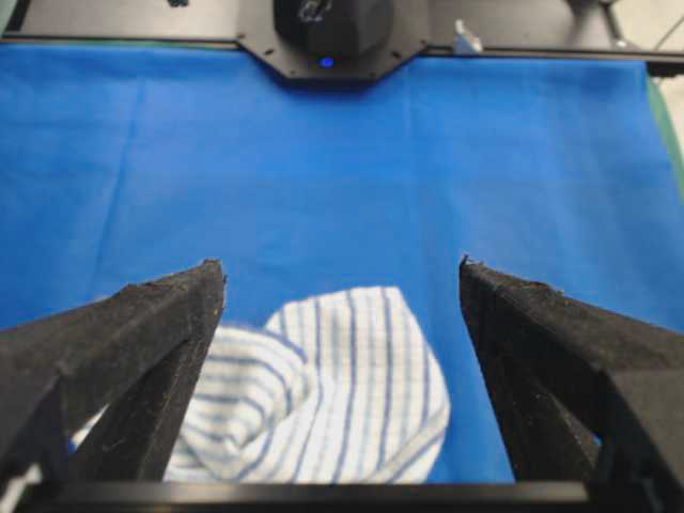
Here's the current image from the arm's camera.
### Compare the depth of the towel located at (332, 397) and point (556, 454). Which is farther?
The farther one is the towel located at (332, 397).

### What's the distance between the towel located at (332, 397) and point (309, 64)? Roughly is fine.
About 34 cm.

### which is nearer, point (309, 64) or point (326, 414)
Point (326, 414) is closer.

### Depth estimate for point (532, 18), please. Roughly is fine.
Somewhere near 73 cm.

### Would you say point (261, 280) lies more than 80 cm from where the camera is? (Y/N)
N

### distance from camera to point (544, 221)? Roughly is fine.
It's about 60 cm away.

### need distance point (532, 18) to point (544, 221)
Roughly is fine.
Just about 26 cm.

